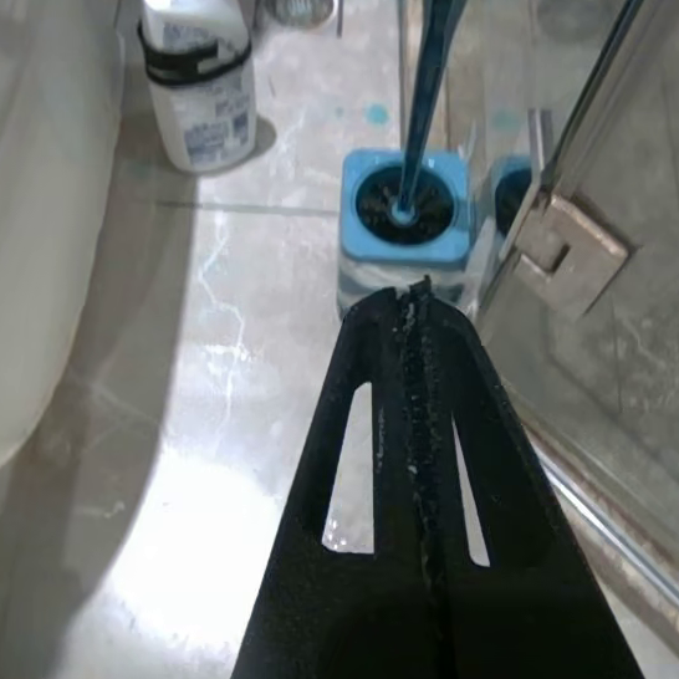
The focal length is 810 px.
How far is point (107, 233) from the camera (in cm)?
70.3
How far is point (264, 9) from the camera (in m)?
0.799
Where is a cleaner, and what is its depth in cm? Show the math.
Position in the image: (192, 24)
Endpoints: (145, 51), (249, 33)
Apparent span = √((249 - 145)² + (51 - 33)²) = 106 px
Actual span ≈ 8.2 cm
Distance = focal length × actual span / apparent span = 810 × 8.2 / 106 = 62.7 cm
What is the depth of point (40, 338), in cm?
58.3
